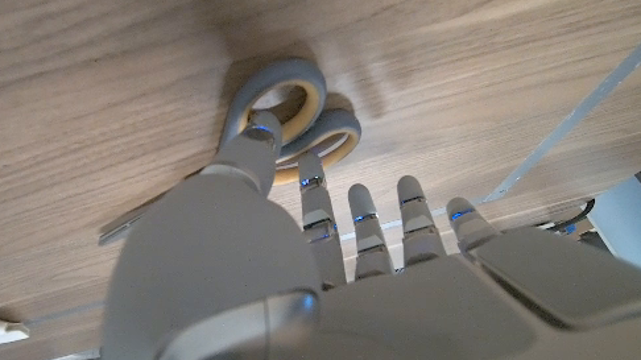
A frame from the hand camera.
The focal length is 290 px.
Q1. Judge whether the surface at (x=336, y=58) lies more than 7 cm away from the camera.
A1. Yes

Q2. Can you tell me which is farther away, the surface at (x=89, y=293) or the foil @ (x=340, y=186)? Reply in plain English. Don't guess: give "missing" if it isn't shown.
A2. missing

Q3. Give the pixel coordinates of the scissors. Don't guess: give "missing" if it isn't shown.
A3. (x=288, y=116)

